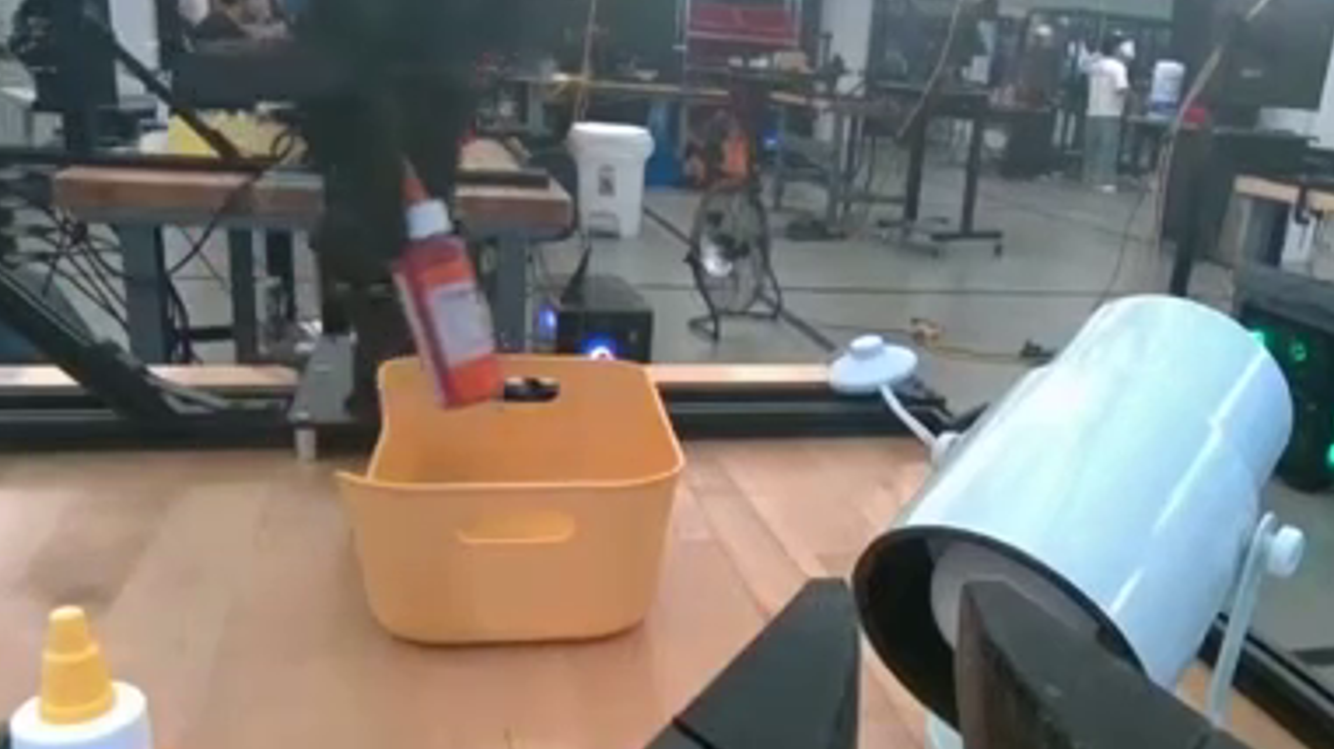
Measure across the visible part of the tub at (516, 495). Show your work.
Real size ~ 13.0 cm
Edges: (345, 505), (678, 494)
Size in the image = sqrt((678 - 345)**2 + (505 - 494)**2) = 333 px
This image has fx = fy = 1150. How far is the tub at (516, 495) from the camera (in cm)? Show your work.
Depth = focal length * real size / size in the image = 1150 * 13.0 / 333 = 44.9 cm
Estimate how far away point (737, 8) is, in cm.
428.8
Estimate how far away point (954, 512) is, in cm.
34.8
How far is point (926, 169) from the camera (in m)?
4.48
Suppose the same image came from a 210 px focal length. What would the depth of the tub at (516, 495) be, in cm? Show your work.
Depth = focal length * real size / size in the image = 210 * 13.0 / 333 = 8.2 cm
